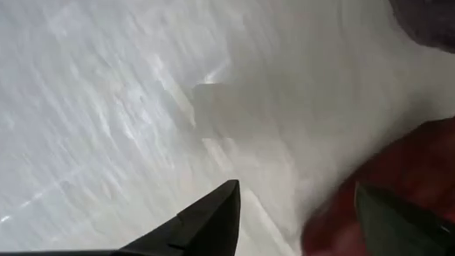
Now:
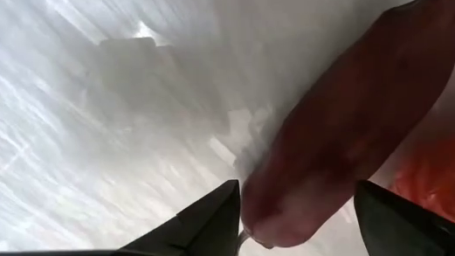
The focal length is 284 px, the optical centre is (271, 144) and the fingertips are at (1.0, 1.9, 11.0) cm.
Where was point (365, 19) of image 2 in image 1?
[414, 120]
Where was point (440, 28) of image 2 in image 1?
out of view
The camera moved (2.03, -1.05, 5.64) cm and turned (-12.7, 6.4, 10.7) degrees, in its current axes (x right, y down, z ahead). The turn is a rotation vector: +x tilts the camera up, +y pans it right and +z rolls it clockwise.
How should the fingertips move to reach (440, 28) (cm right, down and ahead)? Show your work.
Match in image 1: out of view, so can't triangulate
Depth ≈ 10.2 cm
Right of the camera = (x - centre x) × depth / focal length = (440 - 271) × 10.2 / 284 = 6.1 cm
Down from the camera = (y - centre y) × depth / focal length = (28 - 144) × 10.2 / 284 = -4.2 cm
From the fingertips = (right, down, depth) - fingertips = (6.1, -4.2, 10.2) - (1.0, 1.9, 11.0) = (5.1, -6.1, -0.8) cm
Would closing now pinch that exact spot? no
